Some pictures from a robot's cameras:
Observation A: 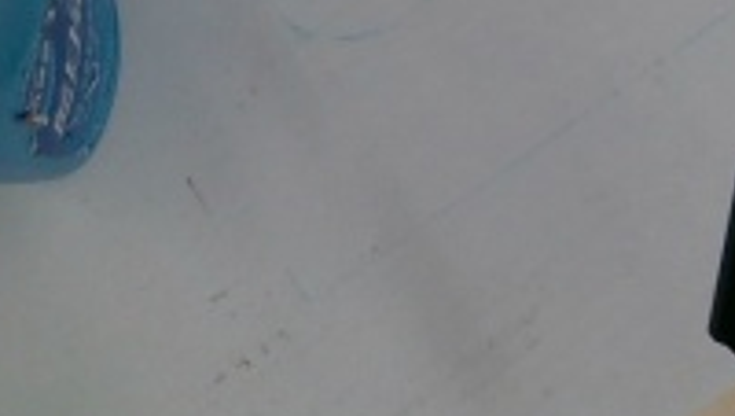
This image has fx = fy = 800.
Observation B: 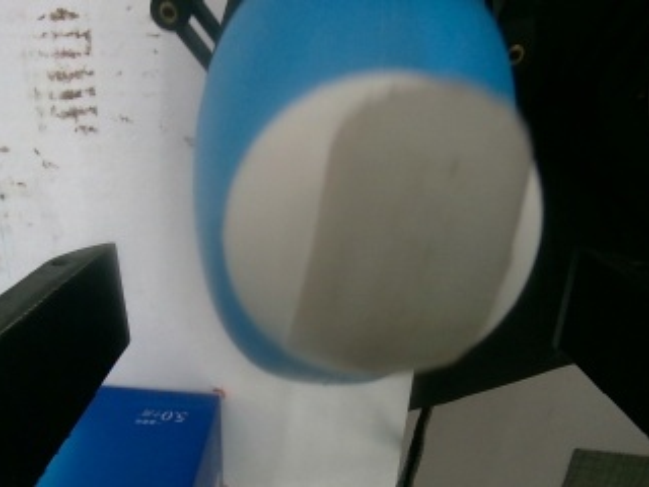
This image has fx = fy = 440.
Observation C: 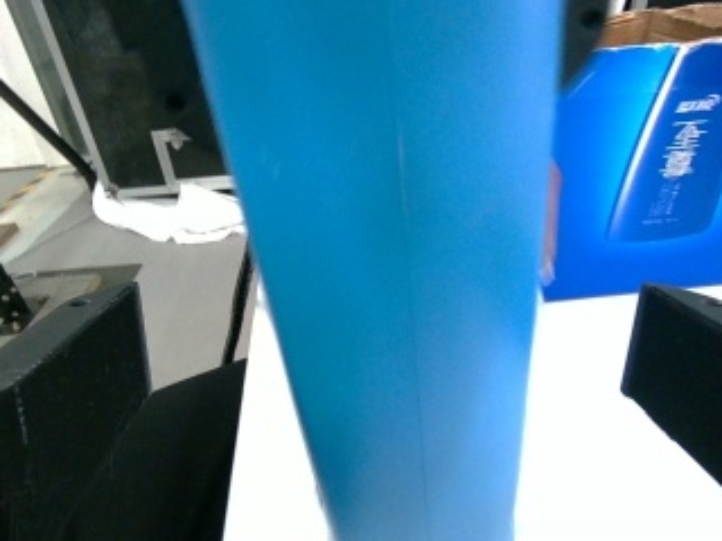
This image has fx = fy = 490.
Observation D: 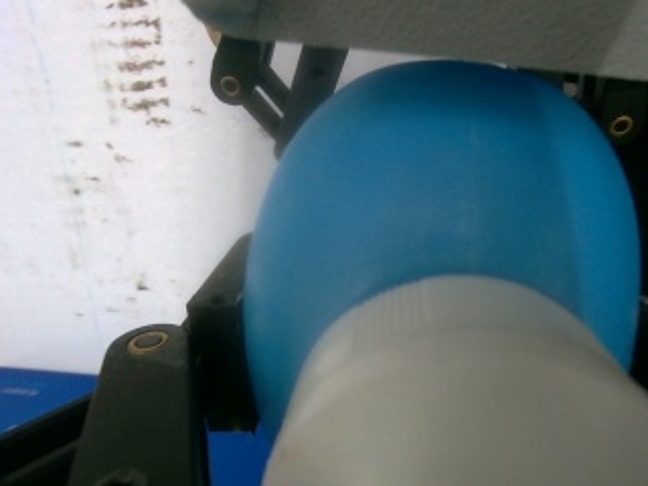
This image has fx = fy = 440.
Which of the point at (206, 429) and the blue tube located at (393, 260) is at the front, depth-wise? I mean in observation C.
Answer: The closer one is the blue tube located at (393, 260).
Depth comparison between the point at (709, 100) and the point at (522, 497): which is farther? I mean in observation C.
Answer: The point at (709, 100) sits farther back.
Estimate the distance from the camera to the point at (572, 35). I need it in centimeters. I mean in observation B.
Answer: Maybe 32.4cm.
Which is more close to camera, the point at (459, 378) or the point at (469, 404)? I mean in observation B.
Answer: The point at (459, 378) sits closer.
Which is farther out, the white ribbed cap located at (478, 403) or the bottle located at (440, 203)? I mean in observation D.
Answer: The bottle.
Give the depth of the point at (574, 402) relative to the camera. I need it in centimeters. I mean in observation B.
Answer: 112.2cm, roughly.
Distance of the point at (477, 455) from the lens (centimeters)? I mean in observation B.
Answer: 115.8cm or so.
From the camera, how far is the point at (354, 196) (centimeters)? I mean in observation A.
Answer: Approximately 31.4cm.
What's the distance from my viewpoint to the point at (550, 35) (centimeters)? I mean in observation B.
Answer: About 32.5cm from the camera.
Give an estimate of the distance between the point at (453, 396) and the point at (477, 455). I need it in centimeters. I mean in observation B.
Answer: Just about 85.6cm.
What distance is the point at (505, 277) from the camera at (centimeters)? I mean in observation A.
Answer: 32.6cm, roughly.
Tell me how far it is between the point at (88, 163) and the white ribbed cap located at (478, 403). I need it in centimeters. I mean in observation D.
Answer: Estimated: 31.2cm.
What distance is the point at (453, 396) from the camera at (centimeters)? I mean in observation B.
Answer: Estimated at 44.6cm.
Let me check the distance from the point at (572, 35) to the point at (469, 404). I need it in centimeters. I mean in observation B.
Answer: ~97.1cm
